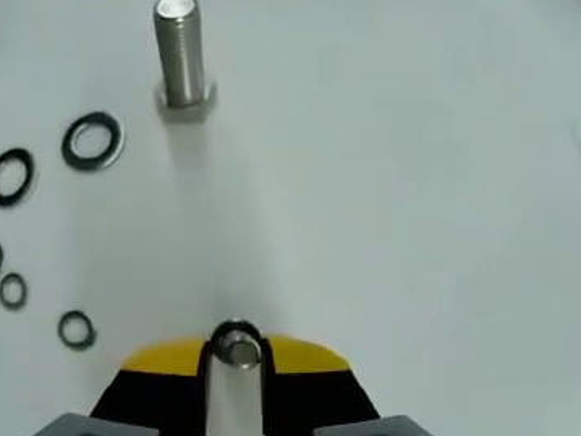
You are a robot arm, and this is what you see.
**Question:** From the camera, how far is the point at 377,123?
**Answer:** around 19.3 centimetres

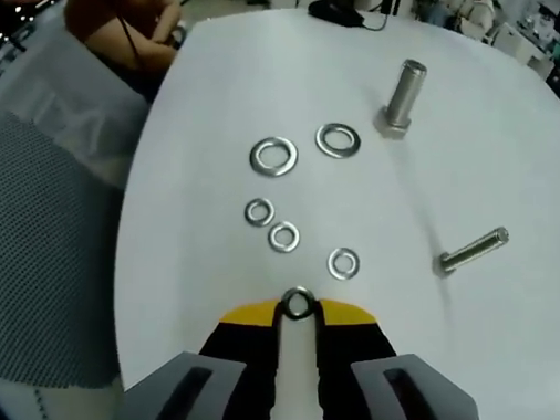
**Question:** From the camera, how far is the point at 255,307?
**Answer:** around 9.9 centimetres

